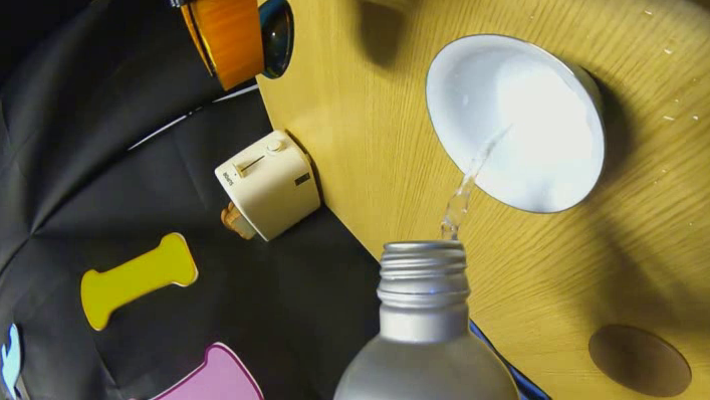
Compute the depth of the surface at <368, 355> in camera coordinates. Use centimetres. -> About 7.9 centimetres.
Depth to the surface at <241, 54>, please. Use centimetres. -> Its depth is about 13.1 centimetres.
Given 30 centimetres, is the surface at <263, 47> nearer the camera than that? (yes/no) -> yes
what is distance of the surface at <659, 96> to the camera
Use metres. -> It's roughly 0.069 metres from the lens.
